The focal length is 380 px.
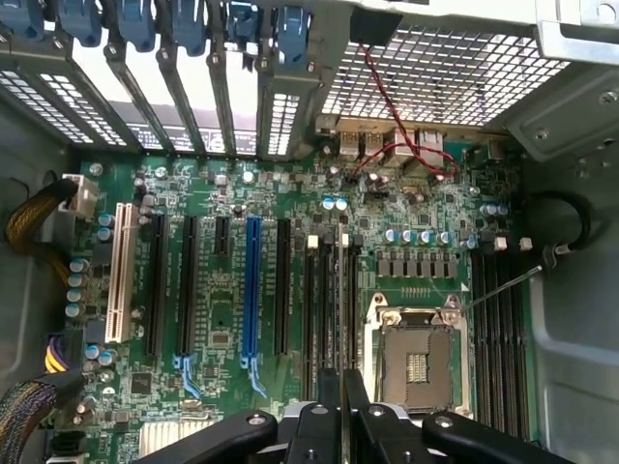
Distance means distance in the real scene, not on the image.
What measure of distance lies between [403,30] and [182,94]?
0.345ft

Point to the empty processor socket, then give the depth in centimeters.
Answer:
(419, 363), 26.6 centimeters

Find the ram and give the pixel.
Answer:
[340, 289]

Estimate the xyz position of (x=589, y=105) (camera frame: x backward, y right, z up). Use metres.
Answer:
(-0.191, 0.142, 0.066)

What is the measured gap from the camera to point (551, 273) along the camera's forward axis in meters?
0.272

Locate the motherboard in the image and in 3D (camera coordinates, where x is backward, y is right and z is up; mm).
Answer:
(223, 328), at (-251, -56, -61)

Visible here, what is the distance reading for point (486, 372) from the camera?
27.2 centimetres

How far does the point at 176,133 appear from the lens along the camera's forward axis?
0.228m

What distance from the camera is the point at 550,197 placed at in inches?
10.38

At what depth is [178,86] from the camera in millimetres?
174

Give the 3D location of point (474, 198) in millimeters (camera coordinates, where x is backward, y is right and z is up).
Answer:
(-290, 127, 29)

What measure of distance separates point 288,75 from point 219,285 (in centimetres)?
14.6

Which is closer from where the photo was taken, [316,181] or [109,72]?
[109,72]

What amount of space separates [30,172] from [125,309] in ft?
0.310

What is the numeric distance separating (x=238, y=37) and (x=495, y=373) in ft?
0.883

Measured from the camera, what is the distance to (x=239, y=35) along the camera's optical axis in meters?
0.157

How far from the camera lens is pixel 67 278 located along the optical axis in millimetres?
240

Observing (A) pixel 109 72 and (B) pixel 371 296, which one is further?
(B) pixel 371 296

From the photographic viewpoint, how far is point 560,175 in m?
0.259

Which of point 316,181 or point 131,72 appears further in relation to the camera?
point 316,181
